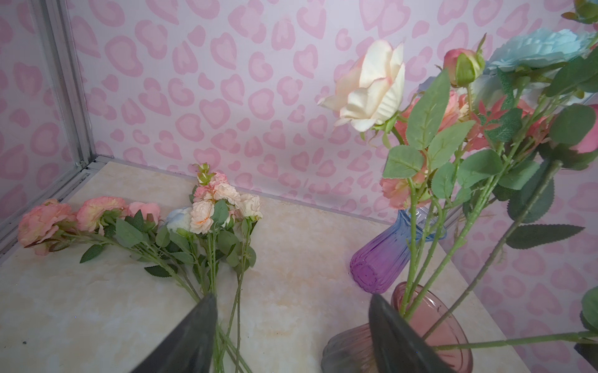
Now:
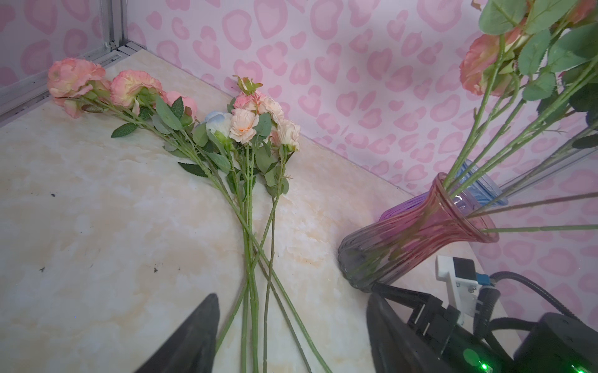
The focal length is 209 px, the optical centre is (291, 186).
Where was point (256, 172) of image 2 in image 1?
[219, 256]
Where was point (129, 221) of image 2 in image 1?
[97, 347]
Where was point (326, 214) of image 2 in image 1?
[296, 274]
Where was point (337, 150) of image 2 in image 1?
[305, 200]
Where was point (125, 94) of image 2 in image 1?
[89, 221]
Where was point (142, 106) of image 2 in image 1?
[106, 226]
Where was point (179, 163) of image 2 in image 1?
[146, 268]
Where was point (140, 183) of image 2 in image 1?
[108, 302]
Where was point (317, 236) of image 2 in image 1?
[287, 301]
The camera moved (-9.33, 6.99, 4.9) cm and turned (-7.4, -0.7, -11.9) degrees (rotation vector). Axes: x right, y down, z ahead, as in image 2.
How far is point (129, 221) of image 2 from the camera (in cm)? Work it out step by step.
In image 1: (97, 347)
Lens distortion: small, but non-square pixels can throw off triangulation
Estimated depth ≈ 26.8 cm
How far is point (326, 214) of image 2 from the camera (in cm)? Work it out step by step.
In image 1: (296, 274)
Lens distortion: small
Without the rotation = (296, 274) rotated by (7.4, 0.7, 11.9) degrees = (284, 243)
Shift in x = 284 − 326 = -42 px
Pixels from centre = 284 − 291 = -7 px
Depth = (focal length × move right − pixels from centre × move ahead) / shift = (209 × (-9.33) − (-7) × 4.9) / (-42) = (-1949.97 − (-34.3)) / (-42) = -1915.67 / (-42) = 45.6 cm
